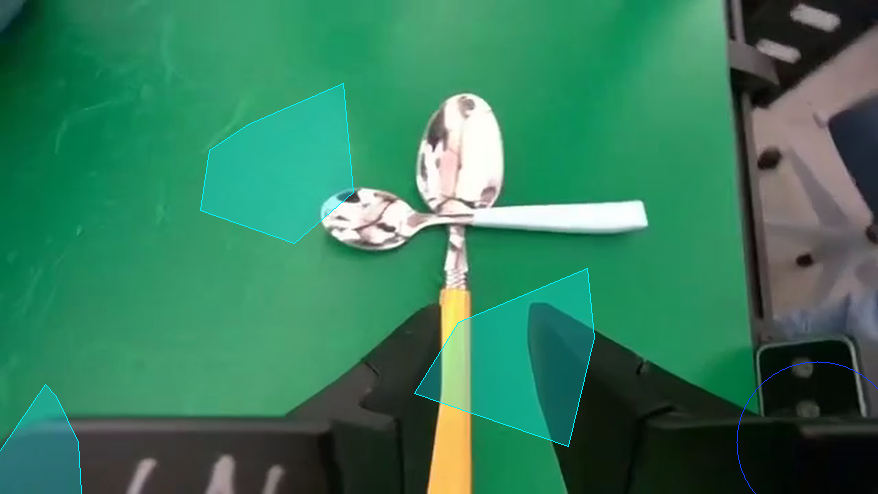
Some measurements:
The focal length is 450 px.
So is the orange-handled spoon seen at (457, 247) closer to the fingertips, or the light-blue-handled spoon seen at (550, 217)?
The orange-handled spoon.
